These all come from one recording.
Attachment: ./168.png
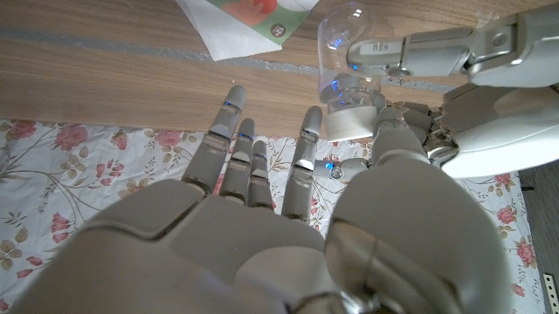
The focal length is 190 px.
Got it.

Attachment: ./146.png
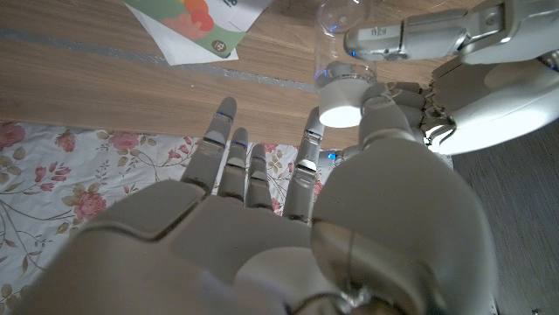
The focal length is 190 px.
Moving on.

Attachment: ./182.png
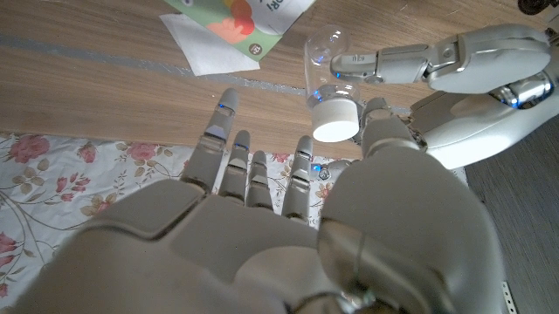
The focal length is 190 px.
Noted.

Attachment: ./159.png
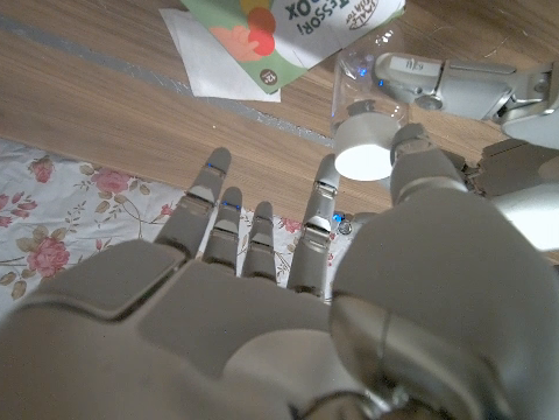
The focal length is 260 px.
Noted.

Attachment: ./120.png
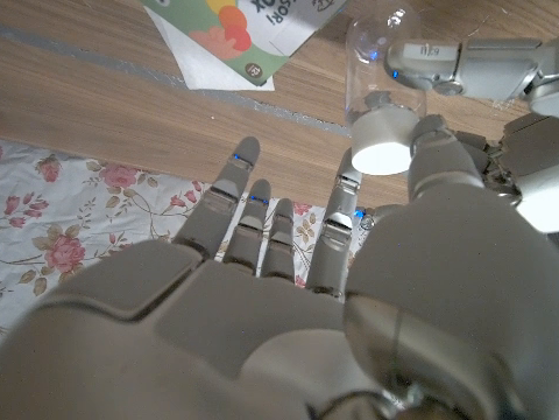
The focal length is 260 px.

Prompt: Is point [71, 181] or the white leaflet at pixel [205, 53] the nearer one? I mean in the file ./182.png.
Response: white leaflet at pixel [205, 53]

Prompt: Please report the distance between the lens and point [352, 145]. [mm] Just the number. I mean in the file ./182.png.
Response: 609

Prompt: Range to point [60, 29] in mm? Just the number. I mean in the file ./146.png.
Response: 239

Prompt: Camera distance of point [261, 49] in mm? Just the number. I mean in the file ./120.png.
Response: 165

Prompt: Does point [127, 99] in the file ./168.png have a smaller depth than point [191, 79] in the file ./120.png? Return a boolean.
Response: False

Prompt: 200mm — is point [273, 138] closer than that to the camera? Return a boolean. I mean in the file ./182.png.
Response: False

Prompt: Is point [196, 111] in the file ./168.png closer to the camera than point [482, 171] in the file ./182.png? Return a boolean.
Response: True

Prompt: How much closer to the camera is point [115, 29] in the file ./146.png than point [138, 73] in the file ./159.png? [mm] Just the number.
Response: 62

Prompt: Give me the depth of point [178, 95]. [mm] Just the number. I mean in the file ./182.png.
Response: 351

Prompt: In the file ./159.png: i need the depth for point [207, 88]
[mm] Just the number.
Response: 302

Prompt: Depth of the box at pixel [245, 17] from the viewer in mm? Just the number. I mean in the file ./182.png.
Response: 148

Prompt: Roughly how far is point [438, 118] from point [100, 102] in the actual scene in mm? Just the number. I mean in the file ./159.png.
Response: 428

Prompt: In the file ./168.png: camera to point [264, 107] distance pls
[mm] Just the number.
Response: 425

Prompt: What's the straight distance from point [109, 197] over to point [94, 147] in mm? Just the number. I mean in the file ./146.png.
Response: 118

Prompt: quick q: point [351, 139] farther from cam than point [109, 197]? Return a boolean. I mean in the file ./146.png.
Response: True

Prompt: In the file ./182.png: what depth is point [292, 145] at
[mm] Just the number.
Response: 567

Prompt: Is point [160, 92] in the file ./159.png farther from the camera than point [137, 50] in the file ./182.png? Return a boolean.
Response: True

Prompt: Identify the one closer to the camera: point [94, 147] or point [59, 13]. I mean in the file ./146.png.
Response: point [59, 13]

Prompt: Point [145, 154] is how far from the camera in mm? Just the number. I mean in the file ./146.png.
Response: 493

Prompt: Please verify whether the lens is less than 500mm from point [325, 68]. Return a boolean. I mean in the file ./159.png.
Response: True

